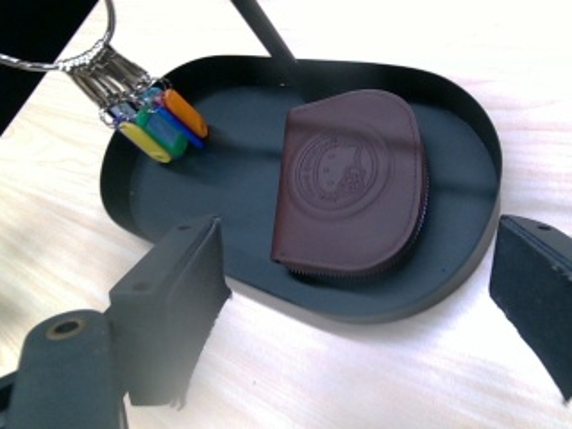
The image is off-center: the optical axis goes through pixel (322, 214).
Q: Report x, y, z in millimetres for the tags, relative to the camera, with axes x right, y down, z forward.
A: (-121, -66, 289)
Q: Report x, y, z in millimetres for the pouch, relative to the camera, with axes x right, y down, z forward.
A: (16, -17, 217)
